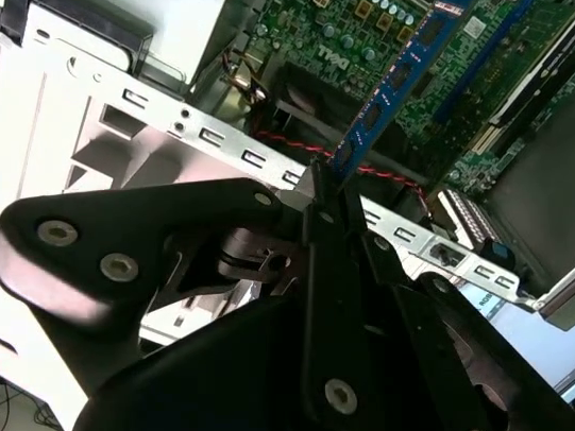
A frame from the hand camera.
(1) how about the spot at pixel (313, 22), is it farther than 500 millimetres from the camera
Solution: Nope
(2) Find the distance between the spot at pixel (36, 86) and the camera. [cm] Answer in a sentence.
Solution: The spot at pixel (36, 86) sits 36.2 centimetres from the camera.
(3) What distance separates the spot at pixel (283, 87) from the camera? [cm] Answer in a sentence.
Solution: From the viewpoint of this photo, the spot at pixel (283, 87) is 24.8 centimetres away.
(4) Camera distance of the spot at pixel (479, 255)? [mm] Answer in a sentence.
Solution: The spot at pixel (479, 255) lies at roughly 228 millimetres from the camera.
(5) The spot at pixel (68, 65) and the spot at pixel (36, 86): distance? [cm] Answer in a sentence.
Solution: The distance separating the spot at pixel (68, 65) and the spot at pixel (36, 86) is roughly 21.5 centimetres.
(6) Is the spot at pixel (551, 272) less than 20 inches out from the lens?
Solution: Yep
